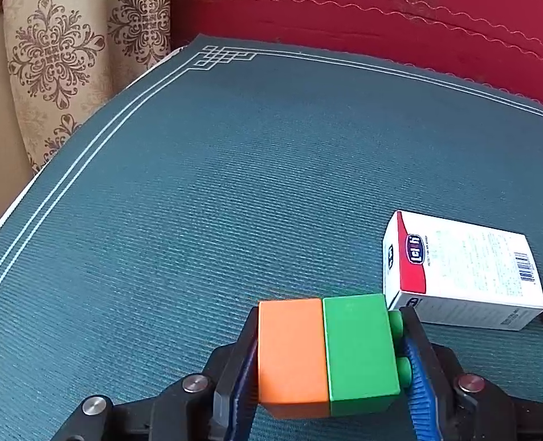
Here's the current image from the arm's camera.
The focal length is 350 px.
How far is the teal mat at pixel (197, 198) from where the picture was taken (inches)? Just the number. 7.8
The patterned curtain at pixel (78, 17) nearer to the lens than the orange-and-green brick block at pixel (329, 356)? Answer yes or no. No.
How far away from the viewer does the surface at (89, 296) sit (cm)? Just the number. 14.9
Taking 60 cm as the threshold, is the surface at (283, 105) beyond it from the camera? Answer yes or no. No.
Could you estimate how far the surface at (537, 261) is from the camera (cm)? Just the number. 16.4
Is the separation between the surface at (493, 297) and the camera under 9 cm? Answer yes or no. No.
